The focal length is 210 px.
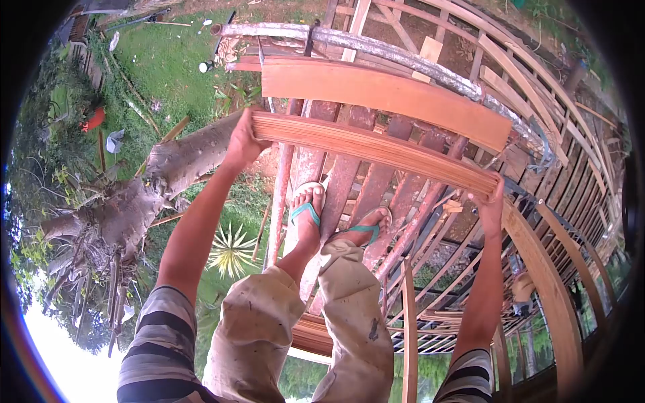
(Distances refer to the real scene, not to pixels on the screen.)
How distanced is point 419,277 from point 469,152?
2154 millimetres

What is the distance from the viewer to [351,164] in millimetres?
543

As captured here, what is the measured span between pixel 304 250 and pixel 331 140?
32.5 cm

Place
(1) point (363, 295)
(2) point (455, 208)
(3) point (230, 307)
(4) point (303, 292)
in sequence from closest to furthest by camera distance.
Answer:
(3) point (230, 307) → (1) point (363, 295) → (4) point (303, 292) → (2) point (455, 208)

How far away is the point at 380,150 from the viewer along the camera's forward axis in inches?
15.58

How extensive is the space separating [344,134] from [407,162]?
14.3cm

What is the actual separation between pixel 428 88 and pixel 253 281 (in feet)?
1.728

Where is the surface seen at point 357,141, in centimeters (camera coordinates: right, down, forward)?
(6.8, -12.3, 39.2)

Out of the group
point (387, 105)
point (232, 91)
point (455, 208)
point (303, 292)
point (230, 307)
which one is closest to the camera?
point (230, 307)

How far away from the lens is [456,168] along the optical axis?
1.226 ft

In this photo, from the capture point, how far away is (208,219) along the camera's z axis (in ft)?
1.035

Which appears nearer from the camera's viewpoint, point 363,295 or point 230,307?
point 230,307

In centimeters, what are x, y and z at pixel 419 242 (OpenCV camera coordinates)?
(109.2, 43.5, 212.5)

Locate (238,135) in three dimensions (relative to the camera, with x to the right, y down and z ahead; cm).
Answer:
(-17.0, -13.9, 37.8)

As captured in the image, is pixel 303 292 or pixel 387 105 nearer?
pixel 387 105

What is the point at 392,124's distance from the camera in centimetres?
45.9

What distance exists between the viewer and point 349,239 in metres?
0.595

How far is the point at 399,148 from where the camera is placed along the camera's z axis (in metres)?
0.383

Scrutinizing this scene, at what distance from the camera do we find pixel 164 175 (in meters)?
1.001

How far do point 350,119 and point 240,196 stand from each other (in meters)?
2.717

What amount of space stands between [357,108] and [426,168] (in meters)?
0.216

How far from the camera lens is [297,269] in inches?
21.68
